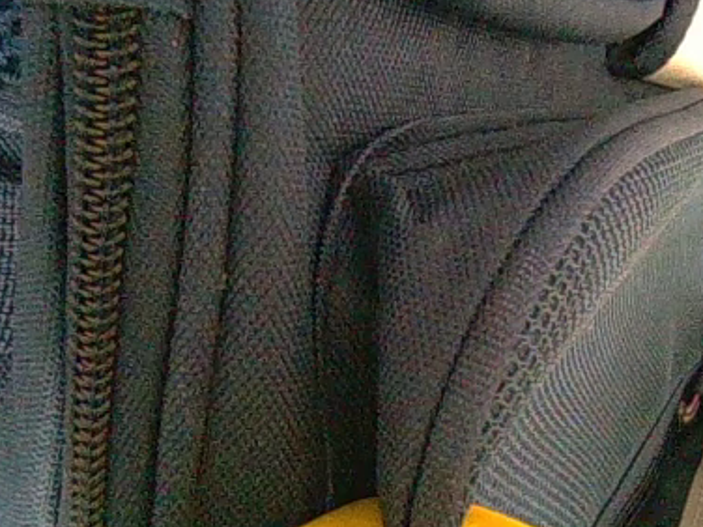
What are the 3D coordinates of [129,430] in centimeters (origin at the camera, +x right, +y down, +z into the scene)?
(-2.6, 2.0, 8.8)

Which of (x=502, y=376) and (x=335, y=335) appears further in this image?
(x=335, y=335)

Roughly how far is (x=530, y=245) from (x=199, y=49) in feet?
0.133

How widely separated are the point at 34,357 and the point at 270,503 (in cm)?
3.3

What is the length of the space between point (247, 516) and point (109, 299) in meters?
0.032

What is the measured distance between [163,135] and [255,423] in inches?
1.41

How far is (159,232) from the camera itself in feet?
0.267

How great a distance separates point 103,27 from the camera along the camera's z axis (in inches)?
2.91

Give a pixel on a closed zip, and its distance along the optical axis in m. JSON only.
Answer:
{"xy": [98, 298], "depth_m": 0.082}

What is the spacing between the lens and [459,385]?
74mm

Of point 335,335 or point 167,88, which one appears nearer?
point 167,88

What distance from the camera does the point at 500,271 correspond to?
0.078 m

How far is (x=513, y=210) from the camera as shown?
3.30 inches

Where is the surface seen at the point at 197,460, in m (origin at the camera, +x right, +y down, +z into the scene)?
(-0.018, 0.023, 0.089)

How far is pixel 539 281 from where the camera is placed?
0.077 meters

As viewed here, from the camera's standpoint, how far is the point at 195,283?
0.084m

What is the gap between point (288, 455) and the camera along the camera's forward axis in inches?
3.67
